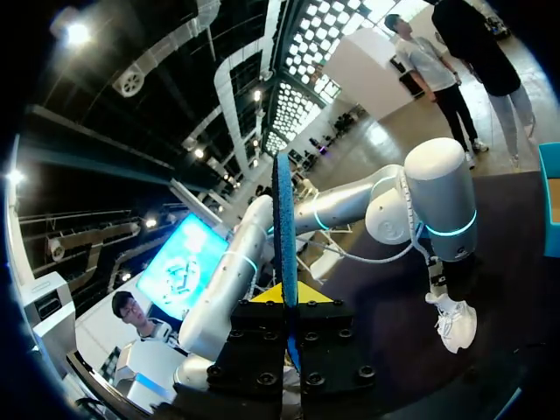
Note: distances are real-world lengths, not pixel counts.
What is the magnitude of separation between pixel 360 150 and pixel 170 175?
680.9 cm

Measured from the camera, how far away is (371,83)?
161.27 inches

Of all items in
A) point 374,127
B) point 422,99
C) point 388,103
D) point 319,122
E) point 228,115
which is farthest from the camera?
point 319,122

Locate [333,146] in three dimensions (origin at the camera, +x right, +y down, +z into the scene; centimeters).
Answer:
(167.3, -277.0, 695.4)

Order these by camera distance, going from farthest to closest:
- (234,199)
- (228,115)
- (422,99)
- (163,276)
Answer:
1. (234,199)
2. (228,115)
3. (422,99)
4. (163,276)

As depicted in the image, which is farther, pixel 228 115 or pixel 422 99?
pixel 228 115

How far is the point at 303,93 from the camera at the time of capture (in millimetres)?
6249

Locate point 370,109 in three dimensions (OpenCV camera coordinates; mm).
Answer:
(2580, -3478, 4970)

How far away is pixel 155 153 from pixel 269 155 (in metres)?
4.59

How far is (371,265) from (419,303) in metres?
0.35

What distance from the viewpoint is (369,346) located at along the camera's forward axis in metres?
0.48

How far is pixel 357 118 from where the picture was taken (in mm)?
6170

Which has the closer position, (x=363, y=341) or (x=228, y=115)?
(x=363, y=341)

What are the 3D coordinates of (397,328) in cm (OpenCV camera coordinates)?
(34.8, 37.5, 45.0)

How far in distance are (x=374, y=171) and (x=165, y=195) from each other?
7303 mm

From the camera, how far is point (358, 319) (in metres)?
0.62

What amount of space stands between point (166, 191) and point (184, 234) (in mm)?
6018

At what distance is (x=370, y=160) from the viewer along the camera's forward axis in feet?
12.36

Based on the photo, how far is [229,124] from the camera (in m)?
6.18

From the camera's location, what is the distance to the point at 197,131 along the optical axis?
5.40 metres

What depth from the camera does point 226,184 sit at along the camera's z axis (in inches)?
298.13

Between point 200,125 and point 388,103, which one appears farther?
point 200,125

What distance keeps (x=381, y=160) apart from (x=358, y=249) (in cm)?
303.8
